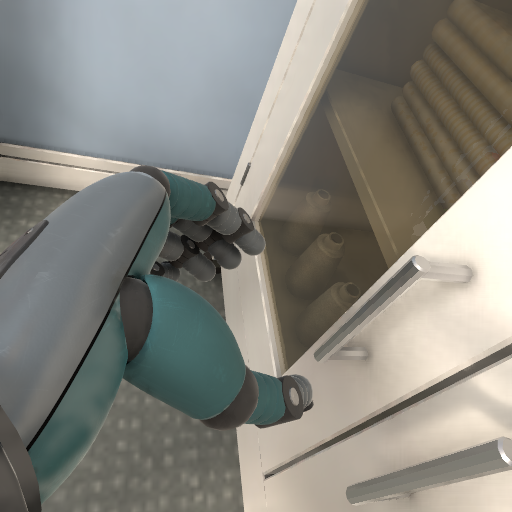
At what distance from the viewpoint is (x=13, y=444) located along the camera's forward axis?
63 millimetres

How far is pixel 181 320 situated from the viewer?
3.89 inches

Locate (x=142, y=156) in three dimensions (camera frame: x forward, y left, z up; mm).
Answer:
(772, 227, 199)

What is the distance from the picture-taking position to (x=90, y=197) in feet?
0.37

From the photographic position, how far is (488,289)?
18.0cm

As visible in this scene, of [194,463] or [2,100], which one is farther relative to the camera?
[2,100]

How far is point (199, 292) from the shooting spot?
75.2 centimetres

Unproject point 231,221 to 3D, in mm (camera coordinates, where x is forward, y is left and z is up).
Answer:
(190, 12, 17)

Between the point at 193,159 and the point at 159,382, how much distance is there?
2.425ft

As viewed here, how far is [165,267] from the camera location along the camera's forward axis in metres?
0.21

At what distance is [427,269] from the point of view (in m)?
0.17

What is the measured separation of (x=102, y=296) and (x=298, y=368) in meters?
0.29

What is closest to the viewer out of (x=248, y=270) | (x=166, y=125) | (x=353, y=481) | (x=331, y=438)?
(x=353, y=481)

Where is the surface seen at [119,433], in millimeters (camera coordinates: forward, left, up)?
(563, 199, -258)

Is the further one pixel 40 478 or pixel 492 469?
pixel 492 469

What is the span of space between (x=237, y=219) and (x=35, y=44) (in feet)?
1.94

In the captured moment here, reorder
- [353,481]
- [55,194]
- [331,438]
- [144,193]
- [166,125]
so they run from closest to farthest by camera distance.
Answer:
[144,193], [353,481], [331,438], [166,125], [55,194]

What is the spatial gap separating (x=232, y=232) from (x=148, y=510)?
0.50 m

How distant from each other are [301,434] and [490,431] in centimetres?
19.3

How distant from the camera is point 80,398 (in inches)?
2.94

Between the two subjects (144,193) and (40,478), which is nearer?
(40,478)

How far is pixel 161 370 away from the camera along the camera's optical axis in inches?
3.86

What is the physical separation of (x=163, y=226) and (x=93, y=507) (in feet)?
1.77
